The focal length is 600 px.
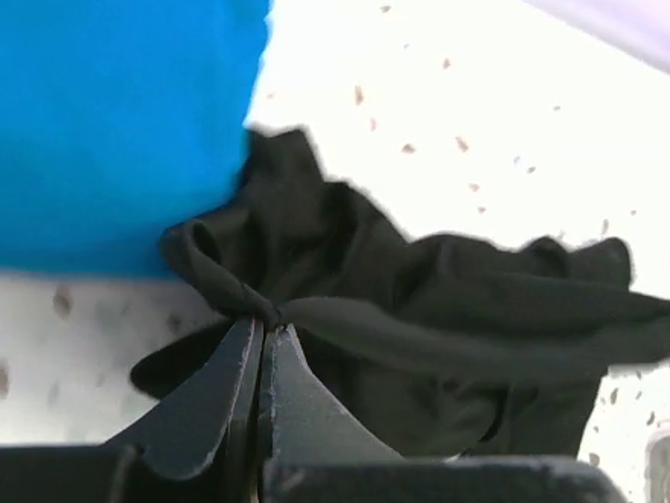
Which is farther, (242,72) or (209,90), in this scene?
(242,72)

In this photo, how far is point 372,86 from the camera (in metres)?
0.455

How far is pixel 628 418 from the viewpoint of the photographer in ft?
2.060

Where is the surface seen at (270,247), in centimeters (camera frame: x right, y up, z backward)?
(-3.7, 0.2, -33.2)

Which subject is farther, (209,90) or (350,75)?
(350,75)

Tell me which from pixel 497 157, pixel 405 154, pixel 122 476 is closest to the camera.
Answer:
pixel 122 476

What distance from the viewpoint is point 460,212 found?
502mm

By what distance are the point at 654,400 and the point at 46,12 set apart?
0.677 m

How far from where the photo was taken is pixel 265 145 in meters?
0.335

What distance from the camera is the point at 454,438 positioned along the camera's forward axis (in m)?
0.464

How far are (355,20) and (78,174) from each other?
0.275 m

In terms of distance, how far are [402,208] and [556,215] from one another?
0.196m

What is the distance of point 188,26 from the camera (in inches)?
11.09

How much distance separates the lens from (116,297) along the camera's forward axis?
333 mm

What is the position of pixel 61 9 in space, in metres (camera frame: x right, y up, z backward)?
(-0.120, 0.106, -0.248)

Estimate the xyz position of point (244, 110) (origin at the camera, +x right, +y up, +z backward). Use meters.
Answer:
(-0.050, 0.077, -0.320)

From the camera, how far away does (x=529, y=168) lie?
22.07 inches

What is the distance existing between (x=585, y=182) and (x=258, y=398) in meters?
0.590

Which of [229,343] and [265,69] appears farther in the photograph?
[265,69]

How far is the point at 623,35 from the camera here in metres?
0.668

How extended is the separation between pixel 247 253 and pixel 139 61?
0.376ft

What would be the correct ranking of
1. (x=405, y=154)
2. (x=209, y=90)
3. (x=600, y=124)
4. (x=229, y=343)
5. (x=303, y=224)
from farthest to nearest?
1. (x=600, y=124)
2. (x=405, y=154)
3. (x=303, y=224)
4. (x=209, y=90)
5. (x=229, y=343)

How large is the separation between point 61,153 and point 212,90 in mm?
83
